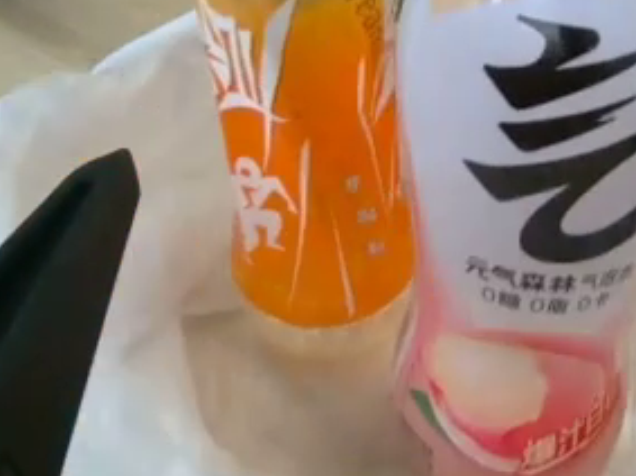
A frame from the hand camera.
Could you estimate how far the spot at pixel (477, 158) is from the camera (millimetres)? Just the number.
130
does the spot at pixel (64, 306) sit further than 200 mm away from the lens
nope
Distance of the spot at pixel (19, 447) from the lens (millimetres)? Just the number.
84
camera to the spot at pixel (304, 281) distance pls
In millimetres, please. Just the number.
240
